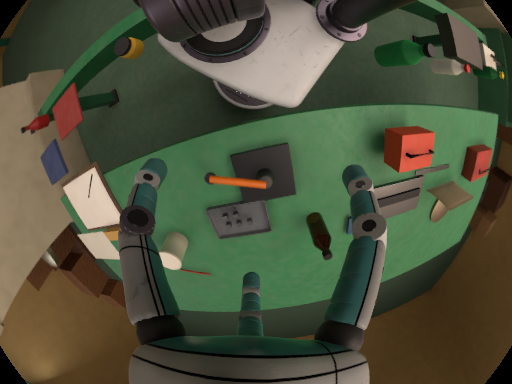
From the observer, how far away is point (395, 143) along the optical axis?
411 millimetres

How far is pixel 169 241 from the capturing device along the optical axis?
2.199ft

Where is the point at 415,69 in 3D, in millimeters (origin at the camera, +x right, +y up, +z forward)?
(1498, 1150, 920)

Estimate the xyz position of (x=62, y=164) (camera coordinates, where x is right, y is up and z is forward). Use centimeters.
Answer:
(-98.0, 13.9, 52.2)

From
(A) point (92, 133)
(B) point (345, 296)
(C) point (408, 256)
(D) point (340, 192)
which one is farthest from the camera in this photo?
(A) point (92, 133)

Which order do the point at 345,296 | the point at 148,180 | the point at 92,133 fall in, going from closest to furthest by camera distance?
the point at 345,296, the point at 148,180, the point at 92,133

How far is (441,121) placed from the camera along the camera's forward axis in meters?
0.43

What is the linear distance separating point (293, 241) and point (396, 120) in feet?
2.10

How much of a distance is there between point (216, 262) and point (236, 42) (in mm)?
858

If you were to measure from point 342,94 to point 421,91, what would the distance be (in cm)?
97.0

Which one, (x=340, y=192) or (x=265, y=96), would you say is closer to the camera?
(x=265, y=96)

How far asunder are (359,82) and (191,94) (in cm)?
132.9

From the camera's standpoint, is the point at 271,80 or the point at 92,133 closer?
the point at 271,80

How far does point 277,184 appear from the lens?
577 mm

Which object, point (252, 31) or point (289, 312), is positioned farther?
point (289, 312)

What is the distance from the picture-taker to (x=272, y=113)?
125.9 cm

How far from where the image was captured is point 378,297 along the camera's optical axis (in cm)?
302.5

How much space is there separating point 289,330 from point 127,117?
5430 mm

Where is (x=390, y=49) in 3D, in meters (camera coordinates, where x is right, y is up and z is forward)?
(0.370, 0.392, 0.282)

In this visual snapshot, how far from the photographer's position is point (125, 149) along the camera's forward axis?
1377 millimetres

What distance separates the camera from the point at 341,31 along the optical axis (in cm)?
17.4

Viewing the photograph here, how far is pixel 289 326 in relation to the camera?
3.54 m

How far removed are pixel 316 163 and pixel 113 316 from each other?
6.23 m
